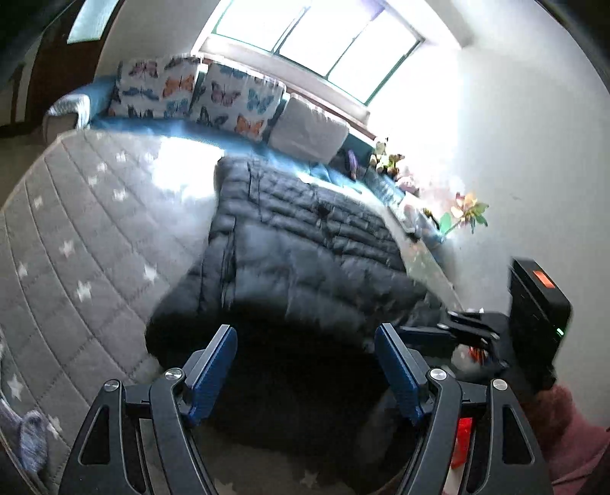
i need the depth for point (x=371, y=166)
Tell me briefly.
From where the picture was taken, point (x=371, y=166) is about 221.7 cm away.

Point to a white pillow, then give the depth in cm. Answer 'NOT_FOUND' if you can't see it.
(x=309, y=133), 173.2 cm

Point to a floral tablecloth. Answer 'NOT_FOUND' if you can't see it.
NOT_FOUND

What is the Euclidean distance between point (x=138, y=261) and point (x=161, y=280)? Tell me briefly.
From point (x=138, y=261) to point (x=161, y=280) it is 4.4 cm.

